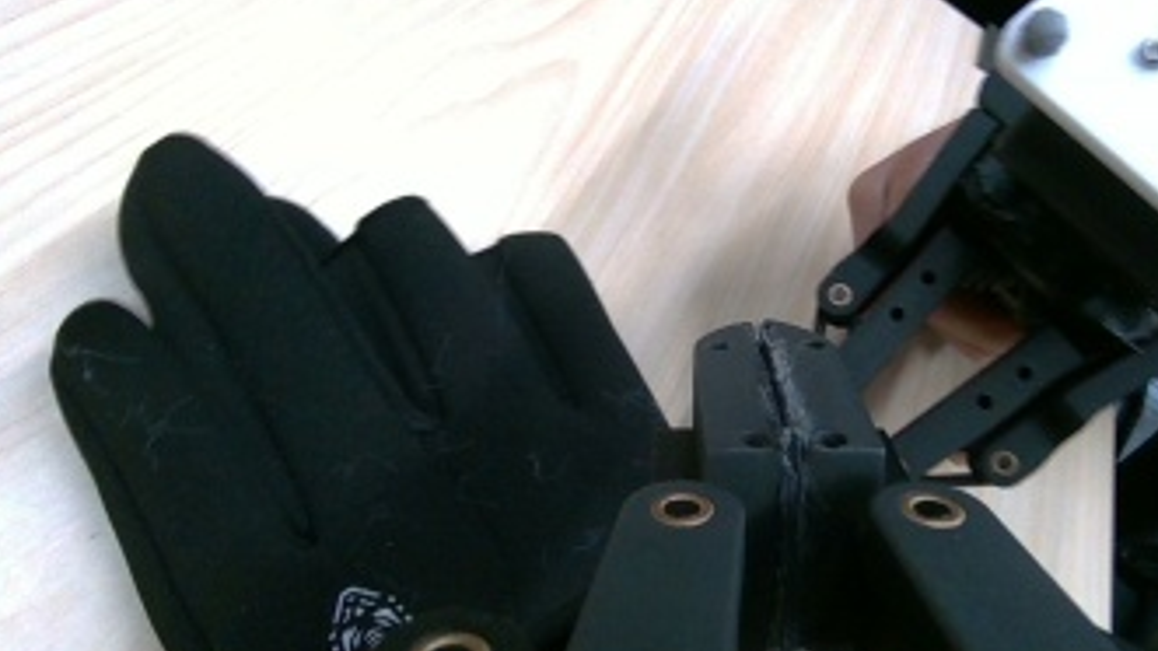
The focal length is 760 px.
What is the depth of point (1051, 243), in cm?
15.6
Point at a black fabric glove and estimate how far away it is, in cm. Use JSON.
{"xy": [365, 428], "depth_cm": 16.3}
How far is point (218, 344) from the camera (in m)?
0.159
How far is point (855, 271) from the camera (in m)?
0.170
